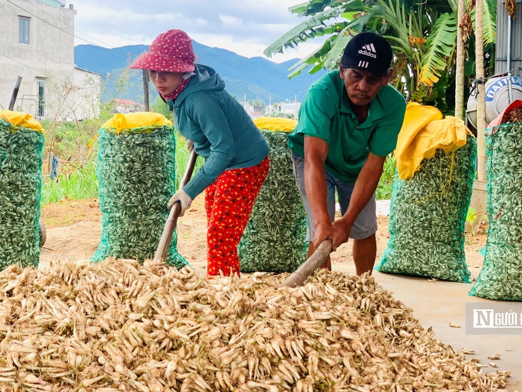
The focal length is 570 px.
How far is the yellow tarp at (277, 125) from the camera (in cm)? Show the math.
Edges: (253, 120), (296, 124)
True size ≈ 32.1 cm
Size in pixels = √((296 − 253)² + (124 − 120)²) = 43 px
Depth = focal length × true size ÷ size in pixels = 570 × 32.1 ÷ 43 = 425.5 cm
